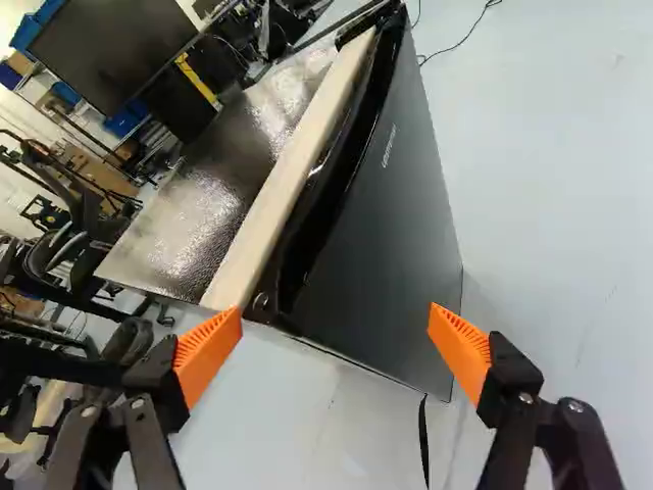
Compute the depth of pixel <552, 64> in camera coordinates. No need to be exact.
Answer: ~1218 mm.
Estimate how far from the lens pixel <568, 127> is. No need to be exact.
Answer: ~985 mm.
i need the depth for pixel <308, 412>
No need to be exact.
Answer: ~879 mm.
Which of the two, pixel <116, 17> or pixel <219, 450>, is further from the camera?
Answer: Pixel <116, 17>.
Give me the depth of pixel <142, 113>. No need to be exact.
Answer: ~3697 mm.
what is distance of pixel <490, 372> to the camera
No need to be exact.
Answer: ~113 mm.
